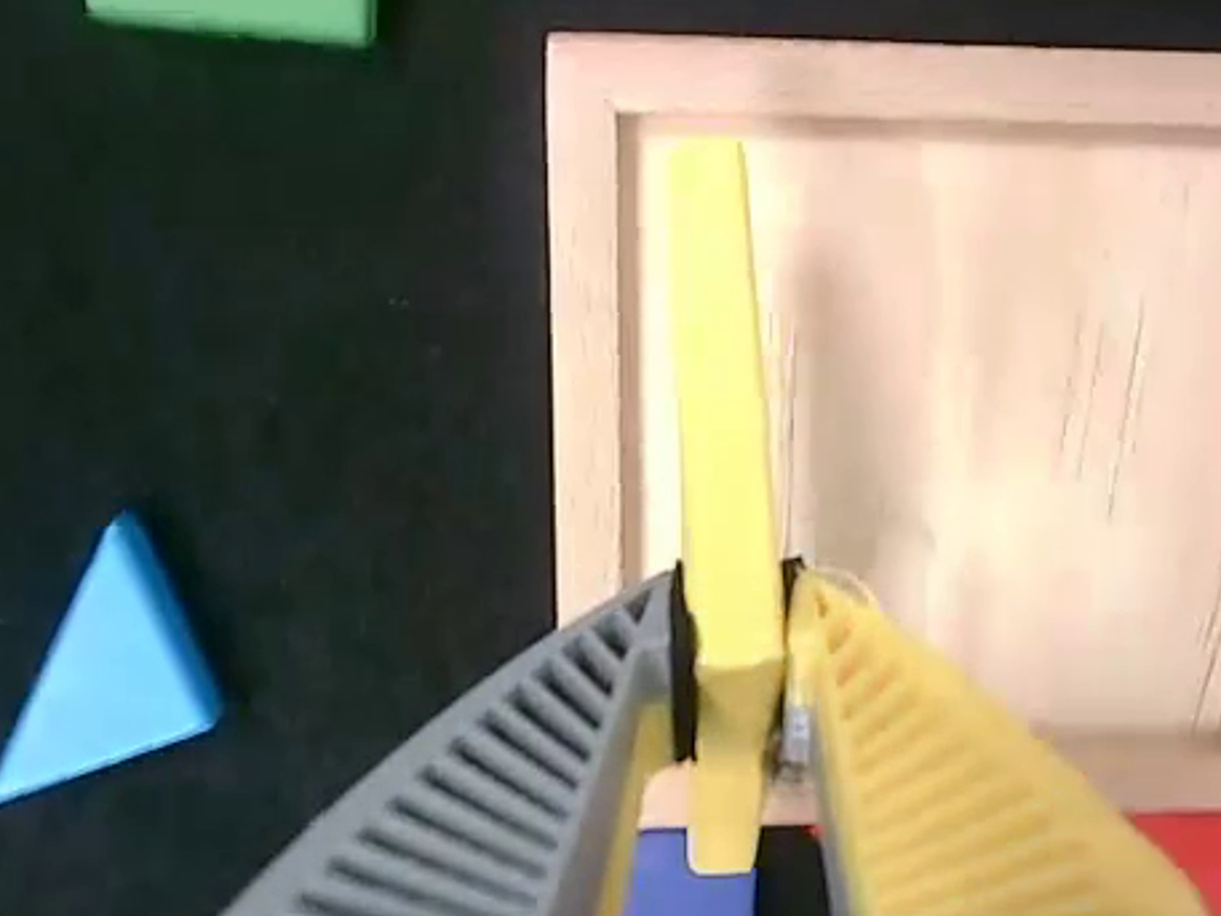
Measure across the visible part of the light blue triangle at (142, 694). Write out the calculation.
Actual size ≈ 2.5 cm
Edges: (48, 651), (211, 725)
Apparent size = √((211 − 48)² + (725 − 651)²) = 179 px
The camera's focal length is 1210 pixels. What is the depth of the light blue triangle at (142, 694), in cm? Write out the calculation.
Depth = focal length × actual size / apparent size = 1210 × 2.5 / 179 = 16.9 cm
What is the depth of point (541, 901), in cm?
8.5
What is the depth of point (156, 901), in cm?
18.9
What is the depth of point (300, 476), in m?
0.178
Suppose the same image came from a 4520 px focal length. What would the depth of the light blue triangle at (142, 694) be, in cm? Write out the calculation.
Depth = focal length × actual size / apparent size = 4520 × 2.5 / 179 = 63.1 cm
